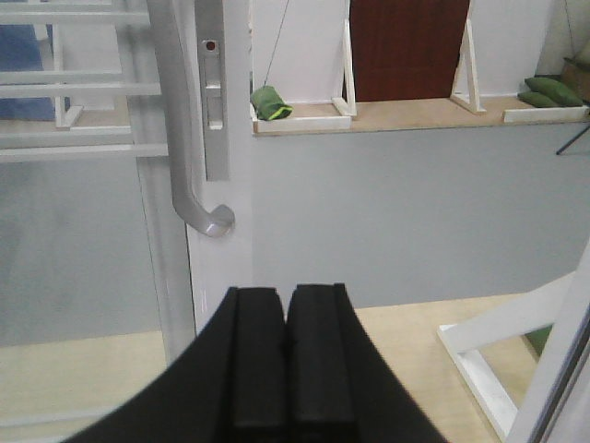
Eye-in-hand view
Input: For this image, determine the depth of point (533, 204).
A: 100 centimetres
B: 219 centimetres
Output: B
Input: Compute the norm of the vector from point (533, 204) to point (490, 140).
A: 77 centimetres
B: 44 centimetres
Output: A
Input: Is point (139, 100) in front of point (216, 282), as seen from the camera?
A: No
B: Yes
Output: B
Input: Say whether point (490, 140) is located less than 700 centimetres from the camera that shot this.
A: Yes
B: No
Output: A
Input: Compute the depth of point (147, 423) in camera coordinates.
A: 7 centimetres
B: 3 centimetres
Output: A
Input: Which of point (513, 202) or point (222, 158) is the shorter distance from the camera?
A: point (513, 202)
B: point (222, 158)
Output: B
Input: how far between point (216, 282) and point (147, 423)
A: 29 centimetres
B: 189 centimetres
C: 101 centimetres
D: 54 centimetres
Output: D
